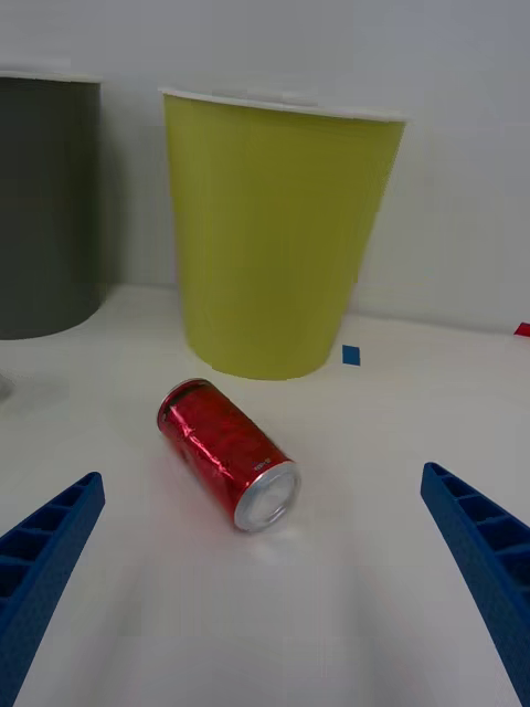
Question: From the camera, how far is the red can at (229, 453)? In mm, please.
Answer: 264 mm

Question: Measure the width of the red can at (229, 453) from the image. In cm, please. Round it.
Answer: 5 cm

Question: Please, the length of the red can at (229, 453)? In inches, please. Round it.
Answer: 4 in

